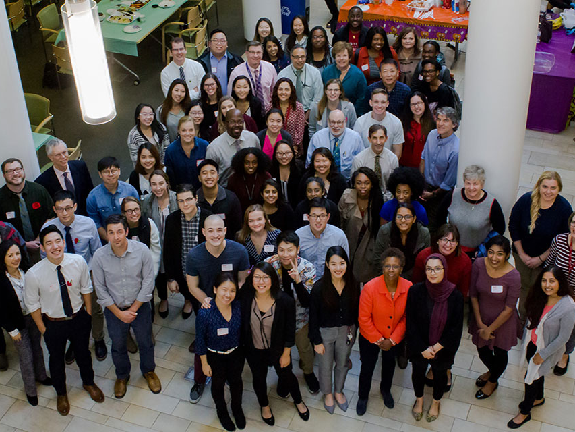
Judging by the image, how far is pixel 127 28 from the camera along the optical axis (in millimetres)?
10340

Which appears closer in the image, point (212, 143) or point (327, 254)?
point (327, 254)

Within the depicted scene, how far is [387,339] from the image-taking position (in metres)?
5.08

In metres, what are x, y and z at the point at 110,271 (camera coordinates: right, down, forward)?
(-1.33, 0.42, 5.29)

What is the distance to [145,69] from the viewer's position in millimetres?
11294

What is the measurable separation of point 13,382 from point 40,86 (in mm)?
6153

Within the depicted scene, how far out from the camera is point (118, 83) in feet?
35.8

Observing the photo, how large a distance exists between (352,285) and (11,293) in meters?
2.55

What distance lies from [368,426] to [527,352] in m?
1.33

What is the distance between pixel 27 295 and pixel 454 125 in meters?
3.86

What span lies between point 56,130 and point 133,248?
198 inches

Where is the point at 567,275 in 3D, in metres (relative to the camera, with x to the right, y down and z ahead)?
(2.09, 0.45, 5.28)

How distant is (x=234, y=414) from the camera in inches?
214

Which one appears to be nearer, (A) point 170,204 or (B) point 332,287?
(B) point 332,287

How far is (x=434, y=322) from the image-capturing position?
4966mm

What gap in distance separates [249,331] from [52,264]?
1552mm

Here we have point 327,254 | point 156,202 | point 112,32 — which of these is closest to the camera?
point 327,254

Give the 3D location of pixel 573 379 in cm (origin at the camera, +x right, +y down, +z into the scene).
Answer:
(233, 133, 576)

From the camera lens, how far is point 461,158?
604 cm

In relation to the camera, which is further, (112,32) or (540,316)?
(112,32)

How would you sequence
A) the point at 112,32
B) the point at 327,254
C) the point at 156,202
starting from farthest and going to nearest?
the point at 112,32, the point at 156,202, the point at 327,254

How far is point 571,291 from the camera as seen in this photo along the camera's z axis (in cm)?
489

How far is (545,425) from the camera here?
5.37 m
